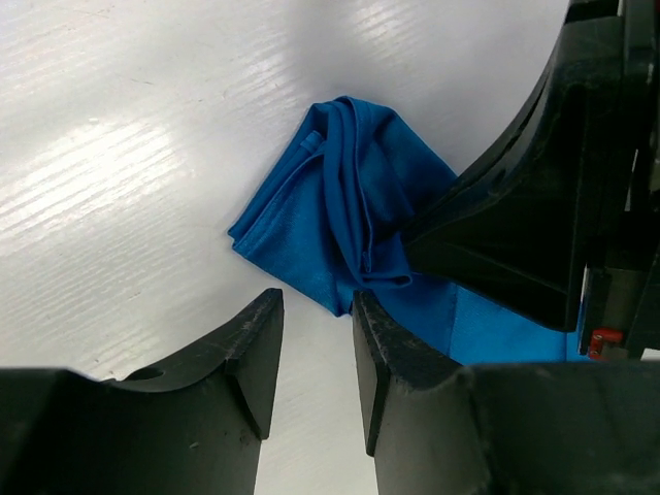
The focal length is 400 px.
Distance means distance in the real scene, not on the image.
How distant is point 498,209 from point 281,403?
5.71 inches

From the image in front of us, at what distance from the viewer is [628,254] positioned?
102mm

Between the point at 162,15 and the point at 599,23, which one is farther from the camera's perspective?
the point at 162,15

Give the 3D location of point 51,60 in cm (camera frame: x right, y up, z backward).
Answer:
(-10.4, 7.2, -14.8)

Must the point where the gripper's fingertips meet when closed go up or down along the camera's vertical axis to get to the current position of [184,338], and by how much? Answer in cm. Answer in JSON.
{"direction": "down", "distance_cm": 2.3}

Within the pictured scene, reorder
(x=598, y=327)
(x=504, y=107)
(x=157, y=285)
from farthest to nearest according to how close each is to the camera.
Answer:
(x=504, y=107), (x=157, y=285), (x=598, y=327)

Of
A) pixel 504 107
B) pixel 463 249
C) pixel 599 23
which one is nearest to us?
pixel 599 23

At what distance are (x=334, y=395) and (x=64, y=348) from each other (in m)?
0.129

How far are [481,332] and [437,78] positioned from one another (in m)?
0.133

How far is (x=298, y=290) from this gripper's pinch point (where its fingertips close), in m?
0.039

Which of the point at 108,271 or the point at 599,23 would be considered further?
the point at 108,271

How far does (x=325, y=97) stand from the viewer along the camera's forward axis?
0.583 feet

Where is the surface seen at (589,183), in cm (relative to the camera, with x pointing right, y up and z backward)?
(6.1, 1.7, -9.6)

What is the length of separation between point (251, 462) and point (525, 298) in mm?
114

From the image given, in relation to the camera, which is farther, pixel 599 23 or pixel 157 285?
pixel 157 285

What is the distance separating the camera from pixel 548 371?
33 mm

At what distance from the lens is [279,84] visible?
0.171 metres

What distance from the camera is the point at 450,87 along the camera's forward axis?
0.630 ft

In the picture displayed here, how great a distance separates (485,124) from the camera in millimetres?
201

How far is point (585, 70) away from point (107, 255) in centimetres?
17.4

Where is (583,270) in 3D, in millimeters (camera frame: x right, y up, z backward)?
(74, -5, -118)

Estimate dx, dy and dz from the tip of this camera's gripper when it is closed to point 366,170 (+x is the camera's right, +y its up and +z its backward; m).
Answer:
(0.020, 0.050, -0.018)

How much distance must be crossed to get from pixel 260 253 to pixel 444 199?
8.0 centimetres

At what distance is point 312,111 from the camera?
17.3 cm

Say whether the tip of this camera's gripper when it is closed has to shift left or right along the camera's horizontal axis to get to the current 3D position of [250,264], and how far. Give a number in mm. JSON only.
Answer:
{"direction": "left", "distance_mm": 32}

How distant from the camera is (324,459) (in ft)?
0.728

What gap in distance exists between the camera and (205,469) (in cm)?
6.4
